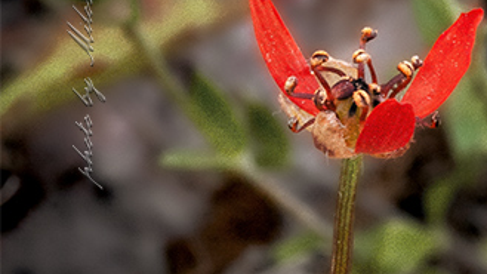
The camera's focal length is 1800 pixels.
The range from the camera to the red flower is 16.6 cm.
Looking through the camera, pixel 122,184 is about 29.1 cm away.
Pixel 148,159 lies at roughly 29.4 cm from the camera.
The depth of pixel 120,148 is 29.4 cm.
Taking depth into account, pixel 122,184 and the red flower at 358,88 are 13.1 cm apart.
